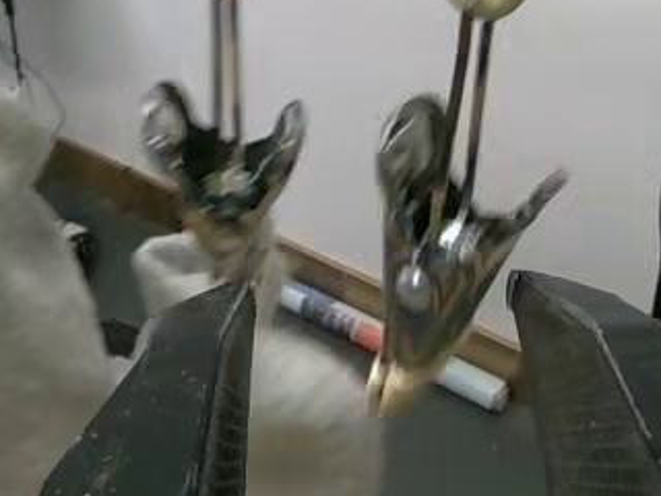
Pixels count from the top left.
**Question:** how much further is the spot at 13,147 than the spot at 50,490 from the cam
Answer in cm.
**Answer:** 14.5 cm

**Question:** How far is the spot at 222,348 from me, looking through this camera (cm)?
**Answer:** 8.1 cm

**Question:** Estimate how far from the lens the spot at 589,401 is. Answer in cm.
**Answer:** 8.0 cm

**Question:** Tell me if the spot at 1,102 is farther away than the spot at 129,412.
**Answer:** yes

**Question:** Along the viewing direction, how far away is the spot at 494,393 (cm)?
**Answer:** 112.6 cm

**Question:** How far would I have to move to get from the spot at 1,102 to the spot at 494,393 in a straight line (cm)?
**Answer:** 99.5 cm

